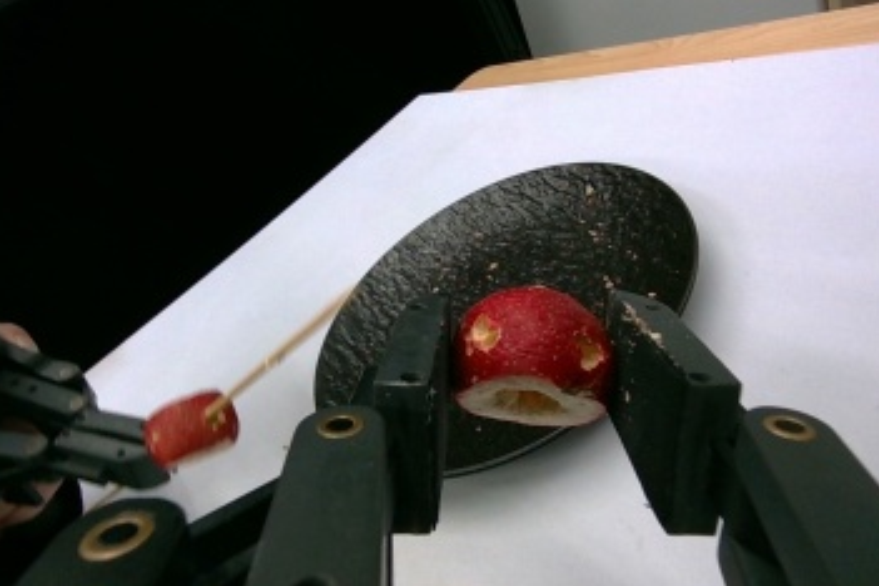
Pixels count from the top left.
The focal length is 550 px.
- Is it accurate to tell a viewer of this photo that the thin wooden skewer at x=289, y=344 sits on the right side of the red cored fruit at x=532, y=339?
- no
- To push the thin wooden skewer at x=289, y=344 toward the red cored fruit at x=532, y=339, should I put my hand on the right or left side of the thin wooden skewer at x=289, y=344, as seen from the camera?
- left
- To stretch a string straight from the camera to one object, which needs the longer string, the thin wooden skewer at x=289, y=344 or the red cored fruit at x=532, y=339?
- the thin wooden skewer
